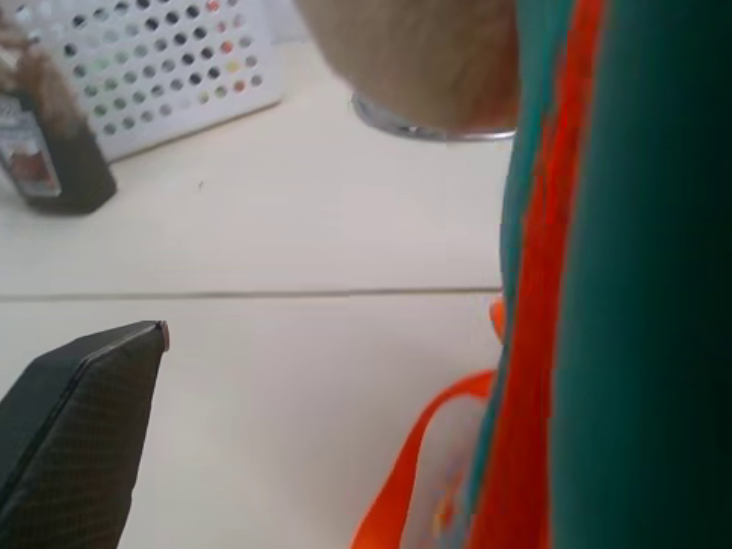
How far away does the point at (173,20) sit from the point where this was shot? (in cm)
41.4 cm.

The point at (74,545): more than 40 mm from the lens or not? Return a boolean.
True

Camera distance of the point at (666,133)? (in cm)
Roughly 4.7 cm from the viewpoint.

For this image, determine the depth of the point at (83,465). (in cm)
Its depth is about 6.7 cm.

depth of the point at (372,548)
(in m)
It's about 0.179 m away.

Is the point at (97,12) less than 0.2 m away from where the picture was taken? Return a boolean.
False

